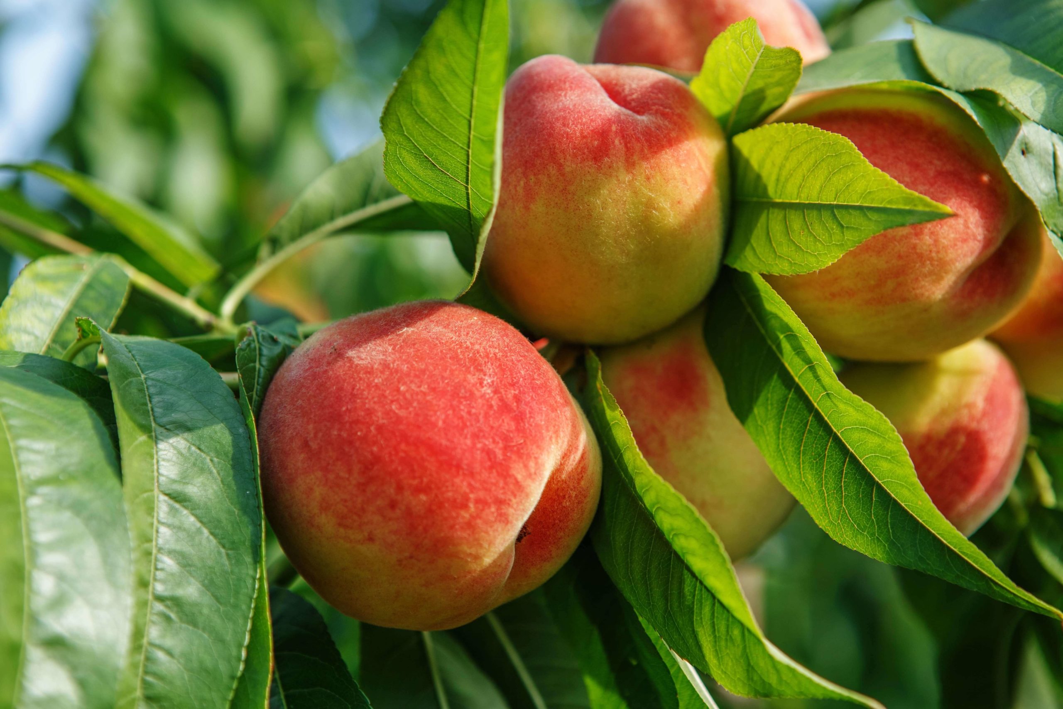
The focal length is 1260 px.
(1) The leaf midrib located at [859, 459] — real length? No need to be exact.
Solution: 96 mm.
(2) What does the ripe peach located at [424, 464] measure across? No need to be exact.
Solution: 72 mm.
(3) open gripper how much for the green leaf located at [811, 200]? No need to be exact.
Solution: 33 mm.
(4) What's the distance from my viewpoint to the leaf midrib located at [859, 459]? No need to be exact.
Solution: 283 mm.
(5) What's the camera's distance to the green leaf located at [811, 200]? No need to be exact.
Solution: 279 mm.
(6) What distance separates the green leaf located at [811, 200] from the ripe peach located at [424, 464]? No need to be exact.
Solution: 104 mm.
